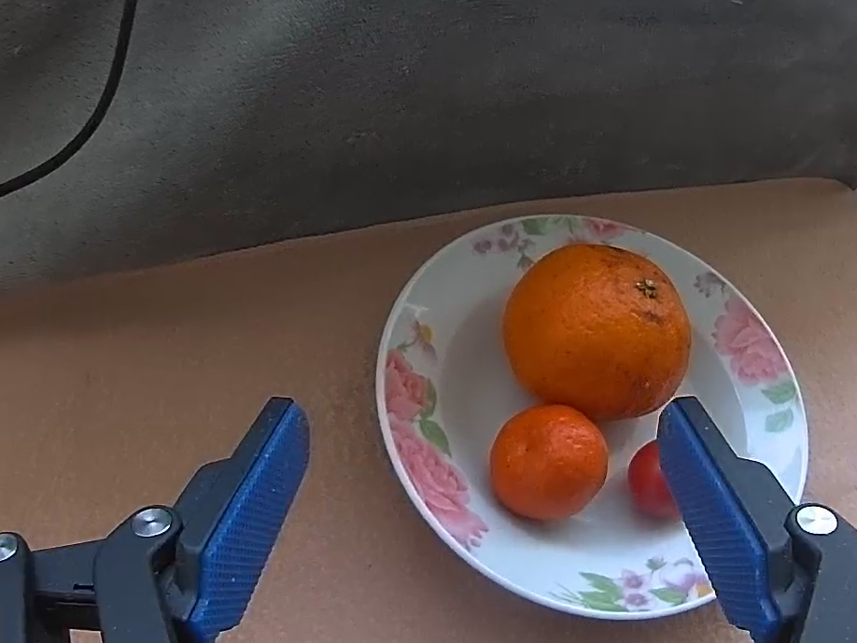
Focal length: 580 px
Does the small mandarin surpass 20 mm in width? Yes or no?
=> Yes.
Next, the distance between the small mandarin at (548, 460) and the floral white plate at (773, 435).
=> The distance is about 108 mm.
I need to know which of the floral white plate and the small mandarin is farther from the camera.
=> The floral white plate, by depth.
